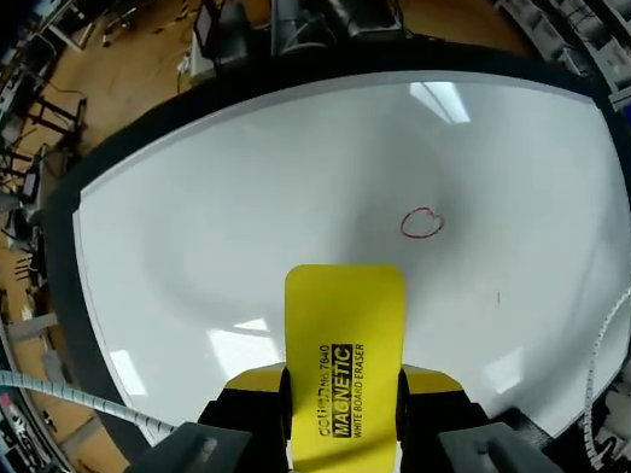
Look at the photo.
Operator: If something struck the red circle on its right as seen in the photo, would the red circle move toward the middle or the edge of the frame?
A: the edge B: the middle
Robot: B: the middle
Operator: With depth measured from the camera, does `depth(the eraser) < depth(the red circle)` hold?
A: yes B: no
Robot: A: yes
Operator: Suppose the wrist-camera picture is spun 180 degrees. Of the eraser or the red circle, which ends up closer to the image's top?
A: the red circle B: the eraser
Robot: B: the eraser
